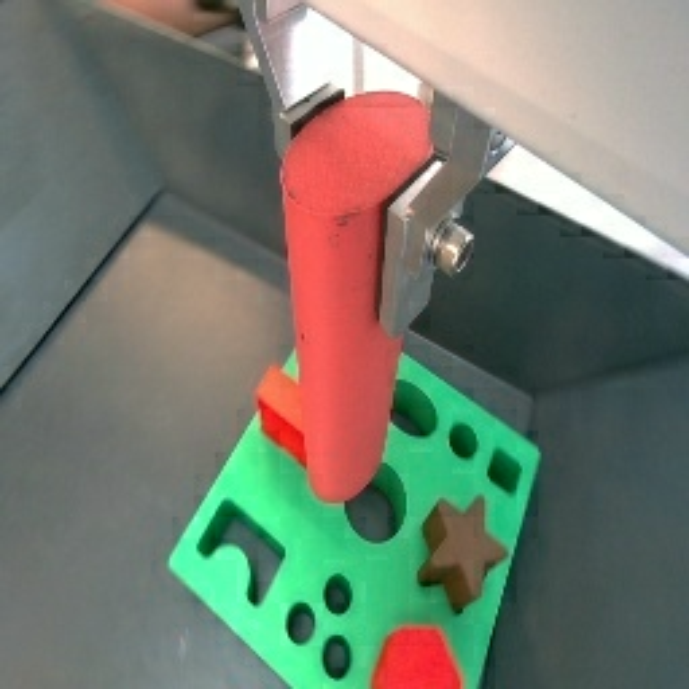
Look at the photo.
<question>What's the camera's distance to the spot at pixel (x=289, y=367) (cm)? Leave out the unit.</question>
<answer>39.4</answer>
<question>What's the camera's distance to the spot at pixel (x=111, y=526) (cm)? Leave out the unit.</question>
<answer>37.4</answer>
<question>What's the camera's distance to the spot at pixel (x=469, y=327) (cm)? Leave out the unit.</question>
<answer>44.8</answer>
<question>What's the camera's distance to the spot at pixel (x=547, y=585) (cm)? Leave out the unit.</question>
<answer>34.5</answer>
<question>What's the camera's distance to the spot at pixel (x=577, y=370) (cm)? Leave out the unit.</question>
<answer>41.5</answer>
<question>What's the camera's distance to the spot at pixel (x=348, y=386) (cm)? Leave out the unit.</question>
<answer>16.7</answer>
